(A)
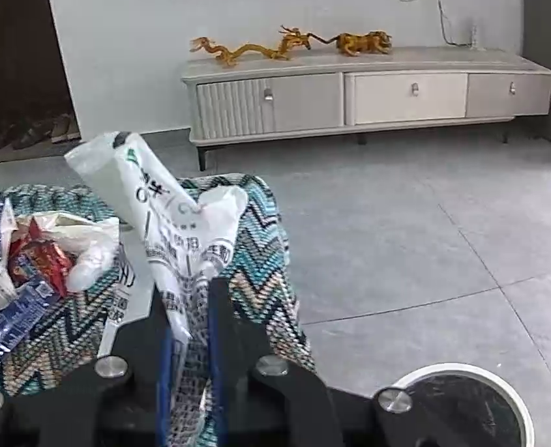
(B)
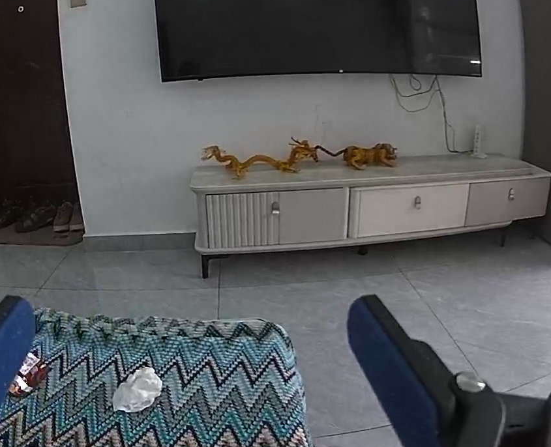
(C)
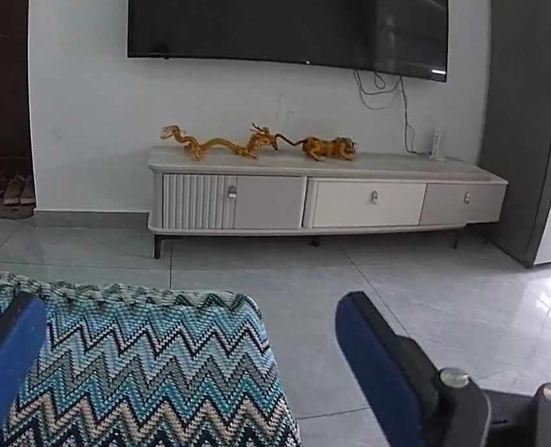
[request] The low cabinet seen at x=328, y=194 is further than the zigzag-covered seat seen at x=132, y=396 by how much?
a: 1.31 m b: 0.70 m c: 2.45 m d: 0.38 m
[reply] a
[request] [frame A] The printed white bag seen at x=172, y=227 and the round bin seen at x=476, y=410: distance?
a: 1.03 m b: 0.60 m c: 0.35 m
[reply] b
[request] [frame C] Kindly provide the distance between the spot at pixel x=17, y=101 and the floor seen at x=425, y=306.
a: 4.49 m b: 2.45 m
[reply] b
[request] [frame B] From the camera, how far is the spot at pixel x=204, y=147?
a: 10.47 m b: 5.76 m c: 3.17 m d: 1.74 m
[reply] d
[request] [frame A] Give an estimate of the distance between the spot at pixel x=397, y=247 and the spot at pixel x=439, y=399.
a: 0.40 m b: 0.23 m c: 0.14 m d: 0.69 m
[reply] d
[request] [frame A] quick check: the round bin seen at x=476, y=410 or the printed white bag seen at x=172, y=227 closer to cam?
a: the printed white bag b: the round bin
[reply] a
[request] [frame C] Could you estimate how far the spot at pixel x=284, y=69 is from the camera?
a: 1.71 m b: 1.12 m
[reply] a
